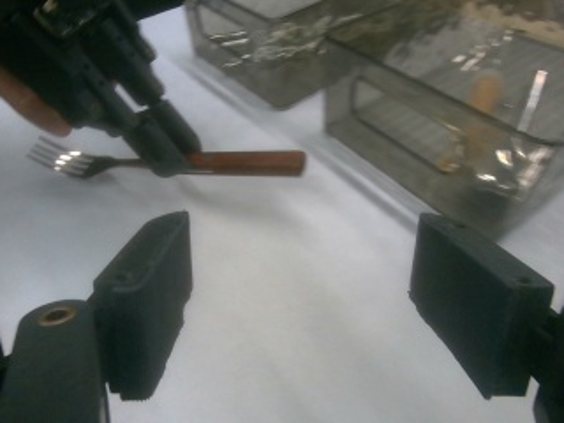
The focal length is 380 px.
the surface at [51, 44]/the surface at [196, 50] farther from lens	the surface at [196, 50]
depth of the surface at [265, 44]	0.29 m
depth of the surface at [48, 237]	0.25 m
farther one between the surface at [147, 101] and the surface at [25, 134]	the surface at [25, 134]
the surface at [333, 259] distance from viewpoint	0.22 m
